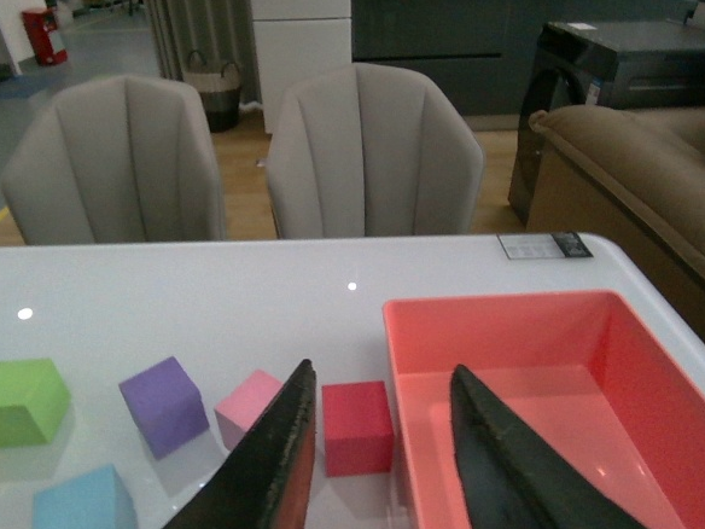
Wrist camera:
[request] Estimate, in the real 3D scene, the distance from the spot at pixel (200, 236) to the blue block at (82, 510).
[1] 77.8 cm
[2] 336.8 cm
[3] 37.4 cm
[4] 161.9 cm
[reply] [1]
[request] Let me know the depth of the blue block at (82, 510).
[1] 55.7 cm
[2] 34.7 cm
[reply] [2]
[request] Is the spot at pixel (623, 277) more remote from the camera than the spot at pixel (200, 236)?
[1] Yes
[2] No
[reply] [2]
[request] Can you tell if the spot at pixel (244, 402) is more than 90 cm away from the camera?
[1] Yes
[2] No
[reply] [2]
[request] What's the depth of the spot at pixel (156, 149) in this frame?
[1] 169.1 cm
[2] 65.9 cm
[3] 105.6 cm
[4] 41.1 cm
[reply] [3]
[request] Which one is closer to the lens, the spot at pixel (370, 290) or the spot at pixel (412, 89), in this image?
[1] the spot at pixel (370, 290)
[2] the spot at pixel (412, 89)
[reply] [1]
